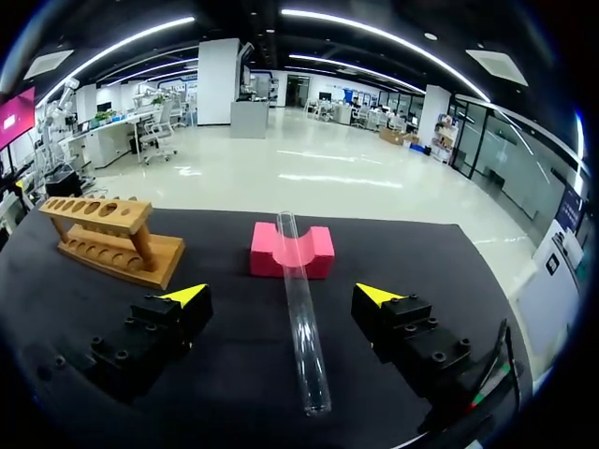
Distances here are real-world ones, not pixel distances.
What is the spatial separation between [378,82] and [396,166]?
13.249ft

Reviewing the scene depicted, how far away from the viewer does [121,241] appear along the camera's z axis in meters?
0.180

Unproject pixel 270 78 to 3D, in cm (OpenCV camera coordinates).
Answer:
(-53.5, -426.9, 492.5)

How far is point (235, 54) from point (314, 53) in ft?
8.162

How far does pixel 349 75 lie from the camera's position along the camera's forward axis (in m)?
4.912

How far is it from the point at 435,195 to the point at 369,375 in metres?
3.366

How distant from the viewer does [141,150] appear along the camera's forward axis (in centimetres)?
257.7

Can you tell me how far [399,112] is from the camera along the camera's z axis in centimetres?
508.1

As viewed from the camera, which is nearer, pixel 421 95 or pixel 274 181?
pixel 274 181

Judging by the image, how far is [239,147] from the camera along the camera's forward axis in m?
3.064

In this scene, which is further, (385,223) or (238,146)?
(238,146)

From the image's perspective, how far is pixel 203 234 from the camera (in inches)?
9.37

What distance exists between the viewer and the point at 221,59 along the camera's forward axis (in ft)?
11.125

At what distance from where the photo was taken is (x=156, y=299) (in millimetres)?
68

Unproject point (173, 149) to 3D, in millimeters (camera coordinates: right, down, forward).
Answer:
(-1955, -1182, 2849)

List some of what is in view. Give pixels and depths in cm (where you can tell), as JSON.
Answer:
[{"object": "pink cradle block", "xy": [320, 261], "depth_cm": 18.6}, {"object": "clear test tube", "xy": [304, 327]}, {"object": "rack", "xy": [113, 238]}]

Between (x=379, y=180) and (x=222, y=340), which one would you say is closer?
(x=222, y=340)

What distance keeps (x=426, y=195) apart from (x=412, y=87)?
485.8cm
